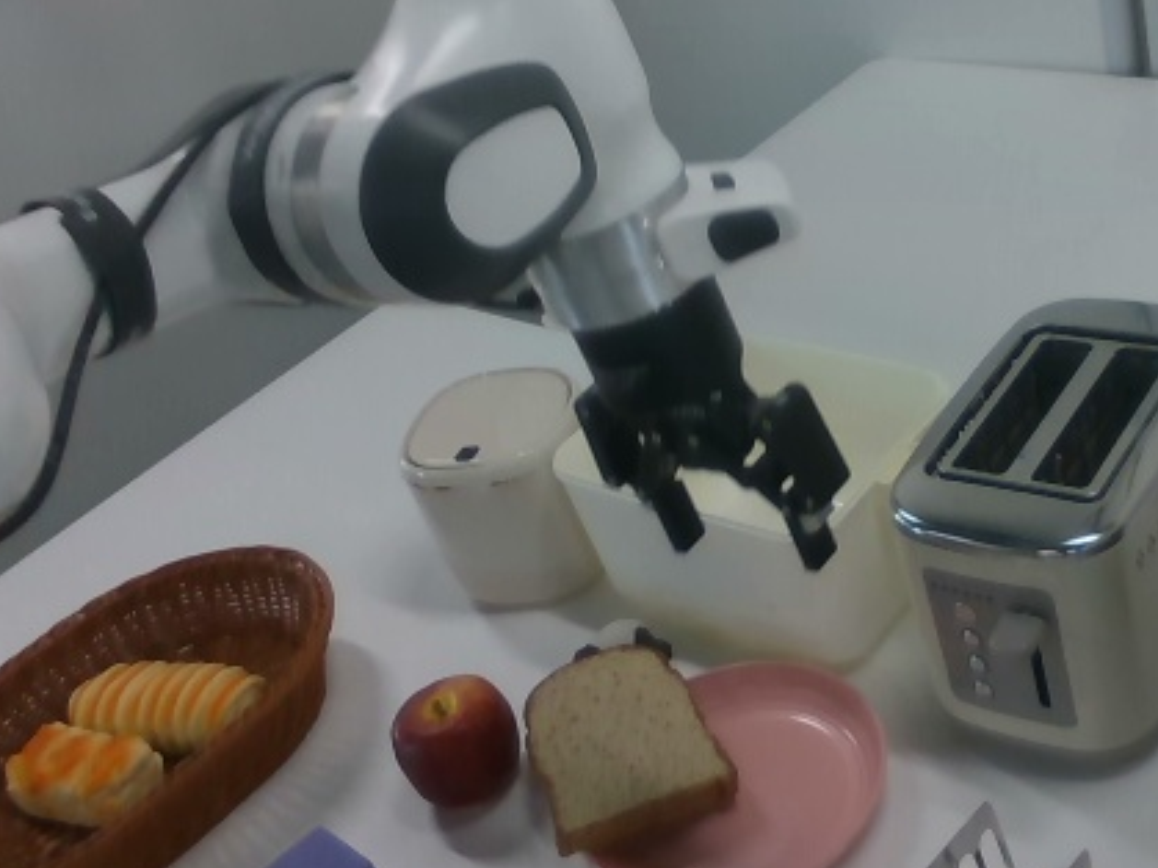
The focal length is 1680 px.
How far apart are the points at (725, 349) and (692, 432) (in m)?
0.047
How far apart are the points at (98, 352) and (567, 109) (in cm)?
21.3
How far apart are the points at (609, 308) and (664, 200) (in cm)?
5.5
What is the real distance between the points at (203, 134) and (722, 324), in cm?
24.7
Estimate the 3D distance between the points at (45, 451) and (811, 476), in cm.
35.8
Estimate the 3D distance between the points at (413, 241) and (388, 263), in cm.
1.4
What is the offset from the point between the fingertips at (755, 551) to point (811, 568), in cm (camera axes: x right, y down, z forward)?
2.9, 0.4, -3.8
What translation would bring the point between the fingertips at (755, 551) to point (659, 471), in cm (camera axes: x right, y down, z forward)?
-4.9, -4.4, -2.1
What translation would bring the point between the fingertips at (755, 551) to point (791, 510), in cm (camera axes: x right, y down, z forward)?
2.0, -2.7, -6.1
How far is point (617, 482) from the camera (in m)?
0.895
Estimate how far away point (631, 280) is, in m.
0.759
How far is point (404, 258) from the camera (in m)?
0.659
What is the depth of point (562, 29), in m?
0.708
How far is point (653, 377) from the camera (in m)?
0.789
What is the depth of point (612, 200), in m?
0.743
